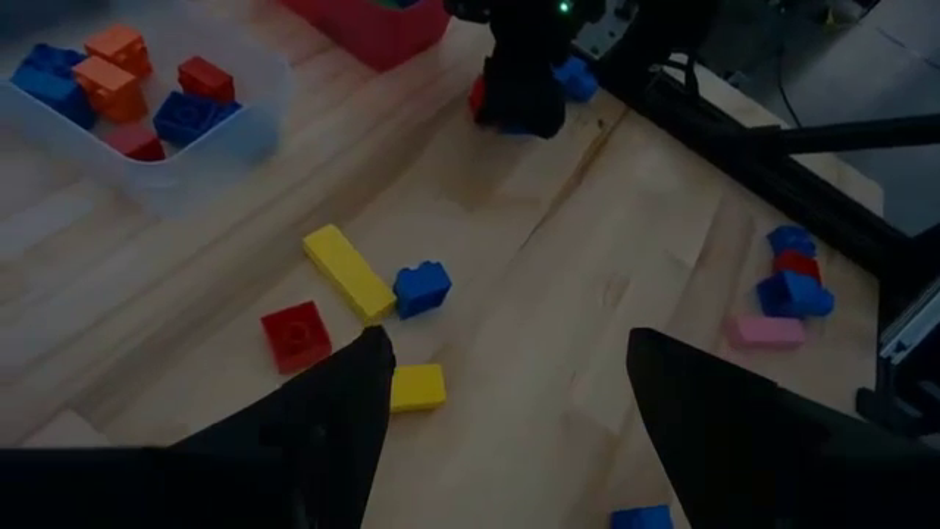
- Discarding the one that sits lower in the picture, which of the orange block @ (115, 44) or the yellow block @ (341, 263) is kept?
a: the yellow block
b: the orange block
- b
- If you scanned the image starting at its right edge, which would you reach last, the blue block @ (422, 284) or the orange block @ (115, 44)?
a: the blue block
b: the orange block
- b
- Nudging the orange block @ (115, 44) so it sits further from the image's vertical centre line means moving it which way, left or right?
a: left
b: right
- a
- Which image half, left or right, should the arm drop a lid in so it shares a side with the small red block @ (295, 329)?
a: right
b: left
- b
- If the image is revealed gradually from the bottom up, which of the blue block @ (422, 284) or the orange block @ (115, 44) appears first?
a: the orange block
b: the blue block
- b
